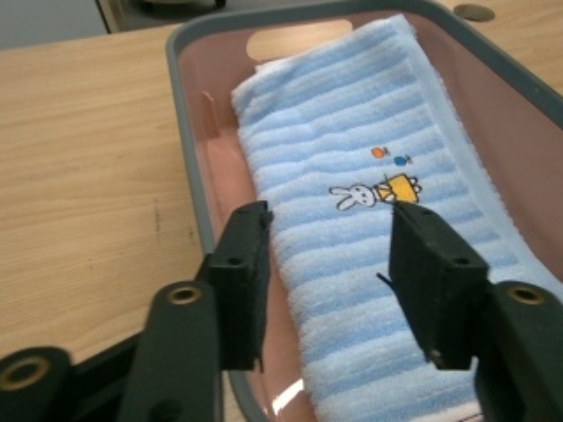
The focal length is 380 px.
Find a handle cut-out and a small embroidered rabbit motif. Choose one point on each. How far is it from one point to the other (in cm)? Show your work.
Handle cut-out: at (299, 39), depth ≈ 29.6 cm
Small embroidered rabbit motif: at (375, 187), depth ≈ 24.9 cm
Offset across the image ≈ 12.7 cm
Depth offset = 29.6 − 24.9 = 4.7 cm
Straight-line distance = √(offset across the image² + depth offset²) = √(12.7² + 4.7²) = 13.5 cm
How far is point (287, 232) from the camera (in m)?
0.220
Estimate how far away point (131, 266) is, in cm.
23.5
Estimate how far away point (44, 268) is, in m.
0.235
